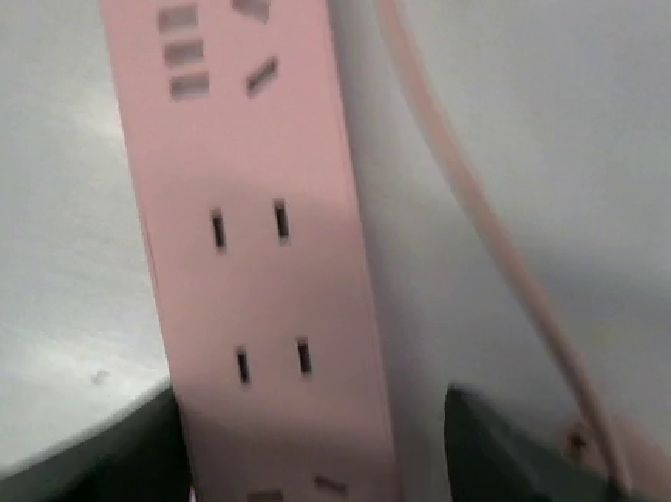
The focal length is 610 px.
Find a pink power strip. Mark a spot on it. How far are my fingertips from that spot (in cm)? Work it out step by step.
Where the fingertips would meet: pixel (330, 397), depth ≈ 14.9 cm
Pink power strip: pixel (221, 36), depth ≈ 11.1 cm
Forward = object depth - fingertip depth = 11.1 - 14.9 = -3.8 cm
Right of the fingertips ≈ -1.9 cm
Down from the fingertips ≈ -7.1 cm
Total distance = √(forward² + right² + down²) = √((-3.8)² + (-1.9)² + (-7.1)²) = 8.3 cm
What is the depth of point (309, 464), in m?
0.126
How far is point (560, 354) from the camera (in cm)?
14.5
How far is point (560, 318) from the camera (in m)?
0.144
